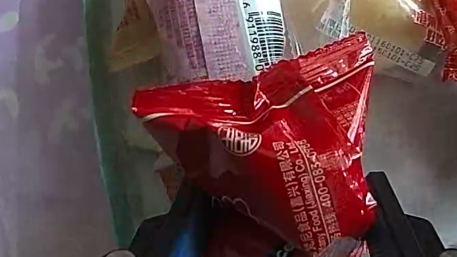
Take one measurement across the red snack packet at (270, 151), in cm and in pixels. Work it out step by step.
Actual span ≈ 4.1 cm
Opposite edges: (252, 79), (295, 243)
Span in the image = √((295 − 252)² + (243 − 79)²) = 170 px
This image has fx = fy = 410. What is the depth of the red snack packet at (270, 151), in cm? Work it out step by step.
Distance = focal length × actual span / span in the image = 410 × 4.1 / 170 = 9.9 cm
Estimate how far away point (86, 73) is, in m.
0.185
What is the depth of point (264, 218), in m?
0.092
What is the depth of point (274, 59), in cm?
13.1
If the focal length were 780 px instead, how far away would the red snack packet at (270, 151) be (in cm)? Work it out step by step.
Distance = focal length × actual span / span in the image = 780 × 4.1 / 170 = 18.8 cm
